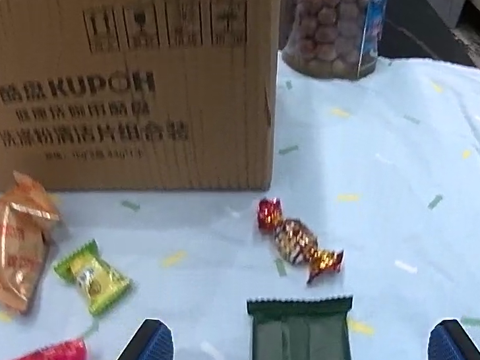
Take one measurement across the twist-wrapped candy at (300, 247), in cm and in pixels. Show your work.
Physical size: about 5.5 cm
Edges: (257, 212), (331, 272)
Apparent size = sqrt((331 - 257)^2 + (272 - 212)^2) = 95 px
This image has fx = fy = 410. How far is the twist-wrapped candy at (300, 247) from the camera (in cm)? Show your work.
Depth = focal length * physical size / apparent size = 410 * 5.5 / 95 = 23.7 cm
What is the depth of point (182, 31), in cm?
17.5
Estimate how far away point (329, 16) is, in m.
0.328
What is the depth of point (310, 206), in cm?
26.0
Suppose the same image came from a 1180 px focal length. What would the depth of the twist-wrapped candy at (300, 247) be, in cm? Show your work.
Depth = focal length * physical size / apparent size = 1180 * 5.5 / 95 = 68.3 cm
